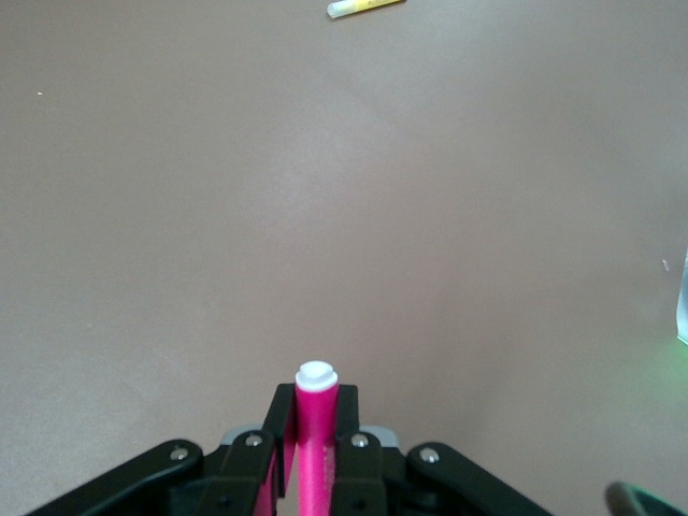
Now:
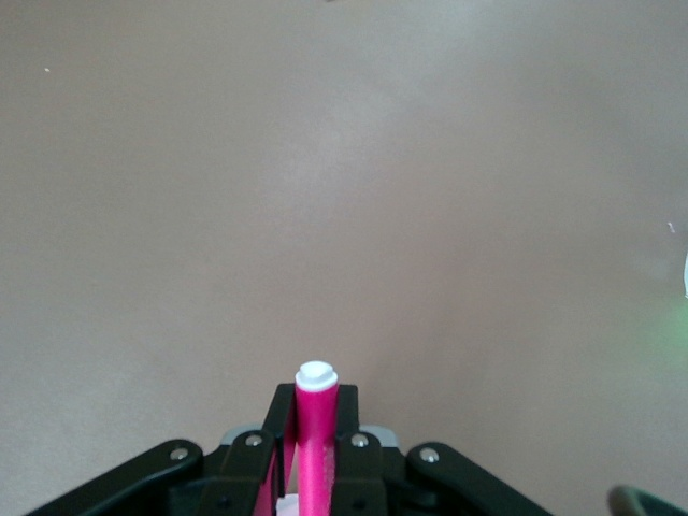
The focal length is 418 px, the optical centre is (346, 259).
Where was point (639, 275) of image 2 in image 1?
[633, 316]
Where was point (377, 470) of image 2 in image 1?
on the gripper
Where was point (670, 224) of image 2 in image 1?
[664, 262]
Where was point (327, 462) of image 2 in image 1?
moved
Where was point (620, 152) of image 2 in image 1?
[619, 186]
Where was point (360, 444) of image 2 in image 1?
on the gripper
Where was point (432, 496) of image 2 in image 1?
on the gripper
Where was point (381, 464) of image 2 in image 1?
on the gripper
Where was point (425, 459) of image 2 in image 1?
on the gripper
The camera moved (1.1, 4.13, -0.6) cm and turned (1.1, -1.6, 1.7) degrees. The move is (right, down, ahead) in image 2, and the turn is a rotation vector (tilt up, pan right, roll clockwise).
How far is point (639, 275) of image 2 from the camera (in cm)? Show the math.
Match in image 1: (633, 316)
Lens distortion: small
With the camera's turn undone = (633, 316) rotated by (-1.1, 1.6, -1.7) degrees = (653, 317)
Parallax in y = 317 - 275 = 42 px
Pixels from centre = 317 - 259 = 58 px
Depth = (focal length × move down - pixels from centre × move ahead) / parallax = (418 × 4.13 - 58 × (-0.6)) / 42 = (1726.34 - (-34.8)) / 42 = 1761.14 / 42 = 41.9 cm
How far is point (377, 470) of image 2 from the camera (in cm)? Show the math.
Match in image 1: it moves with the camera, so can't triangulate
Estimated depth ≈ 10.6 cm
